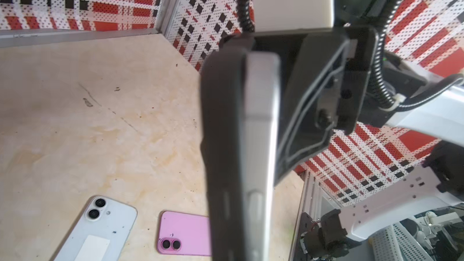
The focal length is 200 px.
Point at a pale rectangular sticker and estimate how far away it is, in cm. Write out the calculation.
Pixel: (88, 259)
Endpoints: (81, 248), (102, 258)
Size in the image = √((102 − 81)² + (258 − 248)²) = 23 px
True size ≈ 3.1 cm
Distance from the camera = focal length × true size / size in the image = 200 × 3.1 / 23 = 27.0 cm
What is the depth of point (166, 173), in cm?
41.7
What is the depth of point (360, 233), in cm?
41.6
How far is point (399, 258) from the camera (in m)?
0.632
